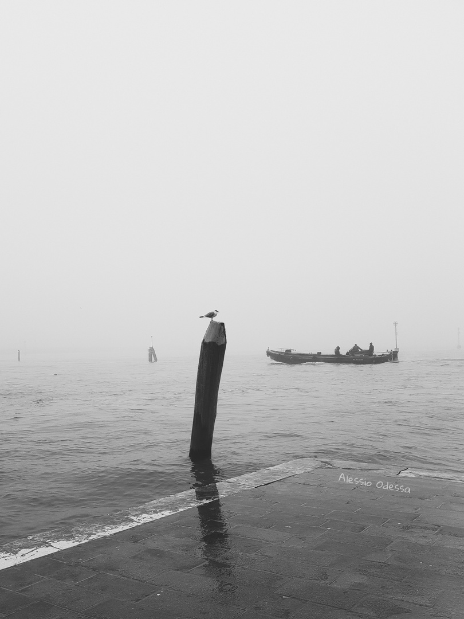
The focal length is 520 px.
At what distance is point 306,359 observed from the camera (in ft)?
249

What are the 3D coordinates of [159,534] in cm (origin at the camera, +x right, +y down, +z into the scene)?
(-73, 226, 522)

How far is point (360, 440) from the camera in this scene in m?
14.5

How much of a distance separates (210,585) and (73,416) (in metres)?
18.0

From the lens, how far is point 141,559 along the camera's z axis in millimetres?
4492

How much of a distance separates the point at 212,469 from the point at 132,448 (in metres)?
3.94

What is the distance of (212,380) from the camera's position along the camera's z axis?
965cm

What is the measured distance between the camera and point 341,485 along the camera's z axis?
7.25 metres

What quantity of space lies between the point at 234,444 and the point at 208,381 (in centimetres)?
421

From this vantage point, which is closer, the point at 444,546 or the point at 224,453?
the point at 444,546

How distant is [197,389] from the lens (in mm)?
9844

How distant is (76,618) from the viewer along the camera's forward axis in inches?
137

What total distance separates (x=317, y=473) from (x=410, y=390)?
28421 millimetres

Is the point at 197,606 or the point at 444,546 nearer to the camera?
the point at 197,606

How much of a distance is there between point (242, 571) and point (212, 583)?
0.33 metres

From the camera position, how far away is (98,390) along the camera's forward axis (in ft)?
118

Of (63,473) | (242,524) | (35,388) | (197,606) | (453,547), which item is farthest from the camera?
(35,388)

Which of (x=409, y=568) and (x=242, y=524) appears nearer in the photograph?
(x=409, y=568)

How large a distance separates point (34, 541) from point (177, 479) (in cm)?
425

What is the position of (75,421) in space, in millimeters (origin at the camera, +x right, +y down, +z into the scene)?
(-5764, 4135, 19219)

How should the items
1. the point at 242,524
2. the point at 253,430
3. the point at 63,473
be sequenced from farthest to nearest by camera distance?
1. the point at 253,430
2. the point at 63,473
3. the point at 242,524

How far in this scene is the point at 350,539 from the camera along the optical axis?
4949 mm

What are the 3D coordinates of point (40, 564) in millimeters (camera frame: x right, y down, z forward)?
(-1687, 2242, 4582)
